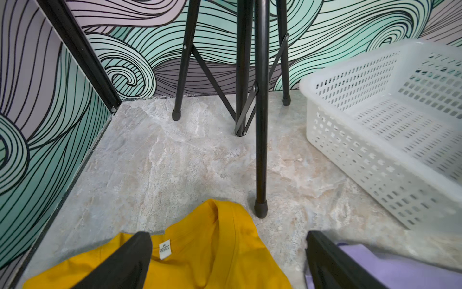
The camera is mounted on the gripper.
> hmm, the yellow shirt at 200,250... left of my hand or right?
left
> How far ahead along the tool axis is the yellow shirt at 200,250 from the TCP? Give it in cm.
5.2 centimetres
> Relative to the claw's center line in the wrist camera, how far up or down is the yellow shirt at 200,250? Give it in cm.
9.7 centimetres down
